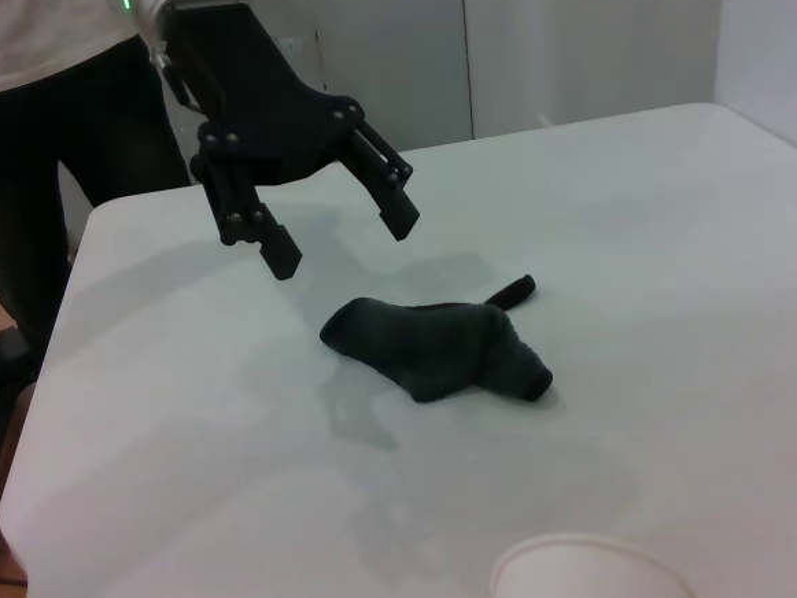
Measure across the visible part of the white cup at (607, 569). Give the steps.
Actual size ≈ 7.3 cm
Edges: (494, 569), (671, 569)
Apparent size = 671 − 494 = 177 px
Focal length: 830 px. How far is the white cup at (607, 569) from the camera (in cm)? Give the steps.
Distance from the camera = focal length × actual size ÷ apparent size = 830 × 7.3 ÷ 177 = 34.2 cm
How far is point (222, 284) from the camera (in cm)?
58.4
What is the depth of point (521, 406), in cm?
44.4
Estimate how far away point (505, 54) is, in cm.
151.7
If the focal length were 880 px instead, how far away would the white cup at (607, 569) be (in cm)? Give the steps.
Distance from the camera = focal length × actual size ÷ apparent size = 880 × 7.3 ÷ 177 = 36.3 cm
